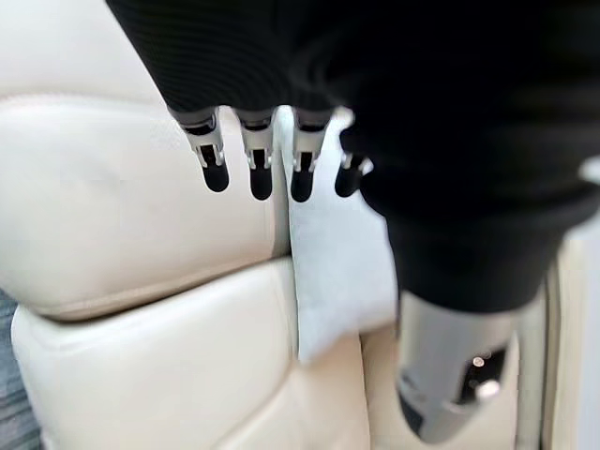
Relative to the surface at (169, 305), how far back does the surface at (265, 352) sit?
9.5cm
Relative to the surface at (19, 238), how far back does the surface at (231, 297) sit?
13.7cm
Relative to the surface at (220, 96), how far back does the surface at (301, 316) sit?
38.0cm
Let me know the depth of the surface at (297, 246).
45.1cm
The surface at (19, 238) is how far from the surface at (220, 96)?
25.2cm
Estimate, in the real 3D scene, the distance from the surface at (231, 297) to the surface at (265, 352).
9.9cm
Measure how far the surface at (297, 246) and the surface at (169, 305) are from each other.
20.0cm
